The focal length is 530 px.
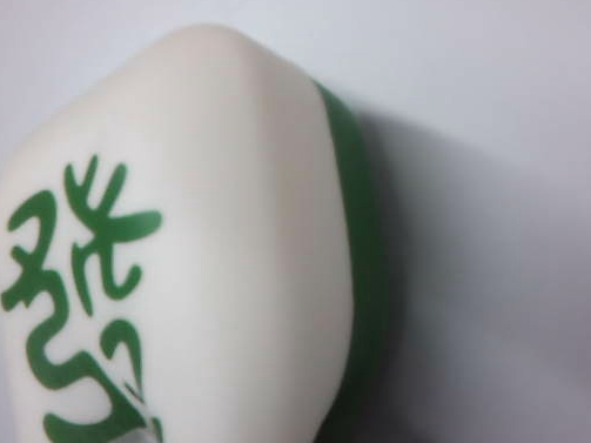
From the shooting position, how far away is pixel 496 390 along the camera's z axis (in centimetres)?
11.2

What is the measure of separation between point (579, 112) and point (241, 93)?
68 mm

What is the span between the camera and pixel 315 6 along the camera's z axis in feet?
0.502

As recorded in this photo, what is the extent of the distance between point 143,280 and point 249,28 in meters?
0.103

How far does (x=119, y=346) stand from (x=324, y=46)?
0.098 metres

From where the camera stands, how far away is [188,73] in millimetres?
100

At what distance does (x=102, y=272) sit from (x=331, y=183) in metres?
0.046

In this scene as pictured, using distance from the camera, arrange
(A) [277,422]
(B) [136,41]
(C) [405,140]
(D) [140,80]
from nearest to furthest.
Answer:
1. (A) [277,422]
2. (D) [140,80]
3. (C) [405,140]
4. (B) [136,41]

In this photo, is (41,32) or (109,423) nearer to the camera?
(109,423)

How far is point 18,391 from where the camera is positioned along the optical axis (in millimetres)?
114

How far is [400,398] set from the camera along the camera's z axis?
0.123 metres

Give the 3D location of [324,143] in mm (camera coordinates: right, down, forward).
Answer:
(6, -15, 106)

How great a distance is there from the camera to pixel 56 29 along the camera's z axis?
23.8cm

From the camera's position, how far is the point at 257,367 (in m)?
0.083

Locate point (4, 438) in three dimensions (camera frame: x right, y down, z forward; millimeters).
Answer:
(-120, 90, 217)

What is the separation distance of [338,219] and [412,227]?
3.0 centimetres

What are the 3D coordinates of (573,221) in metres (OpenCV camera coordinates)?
(0.055, 0.000, 0.108)

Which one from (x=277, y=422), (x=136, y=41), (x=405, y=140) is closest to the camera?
(x=277, y=422)

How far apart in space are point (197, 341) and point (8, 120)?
0.217 m

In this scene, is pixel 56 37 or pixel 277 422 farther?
pixel 56 37

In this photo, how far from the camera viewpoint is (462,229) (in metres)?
0.120

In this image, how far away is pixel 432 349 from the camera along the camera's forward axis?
12.0 centimetres

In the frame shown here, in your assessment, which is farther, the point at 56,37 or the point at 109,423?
the point at 56,37
